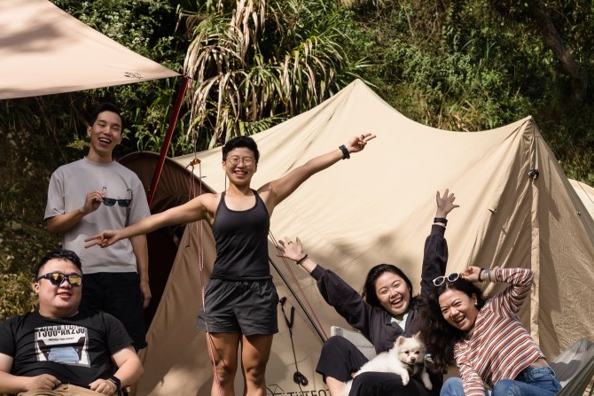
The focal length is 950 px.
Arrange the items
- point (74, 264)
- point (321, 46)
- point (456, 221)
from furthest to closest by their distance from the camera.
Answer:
point (321, 46) > point (456, 221) > point (74, 264)

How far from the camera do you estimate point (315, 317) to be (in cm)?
497

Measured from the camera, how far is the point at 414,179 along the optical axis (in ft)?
18.3

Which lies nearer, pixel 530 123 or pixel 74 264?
pixel 74 264

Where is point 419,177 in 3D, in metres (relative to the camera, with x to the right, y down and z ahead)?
(0.72, -0.12, 5.55)

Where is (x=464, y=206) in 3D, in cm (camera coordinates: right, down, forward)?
(91, 5, 514)

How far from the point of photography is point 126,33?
970 cm

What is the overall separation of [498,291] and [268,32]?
503 centimetres

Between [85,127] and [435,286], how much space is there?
637 cm

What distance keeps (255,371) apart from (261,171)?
1885 mm

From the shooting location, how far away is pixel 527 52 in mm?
11527

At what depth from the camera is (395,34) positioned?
38.8 feet

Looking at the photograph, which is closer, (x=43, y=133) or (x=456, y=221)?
(x=456, y=221)

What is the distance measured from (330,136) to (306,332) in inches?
64.5

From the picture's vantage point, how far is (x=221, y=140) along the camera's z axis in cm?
887

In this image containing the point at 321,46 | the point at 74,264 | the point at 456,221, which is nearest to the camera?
the point at 74,264

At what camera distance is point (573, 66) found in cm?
1072

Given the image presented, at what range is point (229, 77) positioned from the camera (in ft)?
29.6

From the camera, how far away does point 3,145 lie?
9256 mm

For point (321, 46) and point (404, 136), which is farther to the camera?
point (321, 46)

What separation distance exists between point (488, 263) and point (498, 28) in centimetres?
730

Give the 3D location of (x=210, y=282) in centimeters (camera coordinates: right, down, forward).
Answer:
(-40, 39, 438)

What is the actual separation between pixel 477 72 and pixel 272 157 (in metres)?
5.75
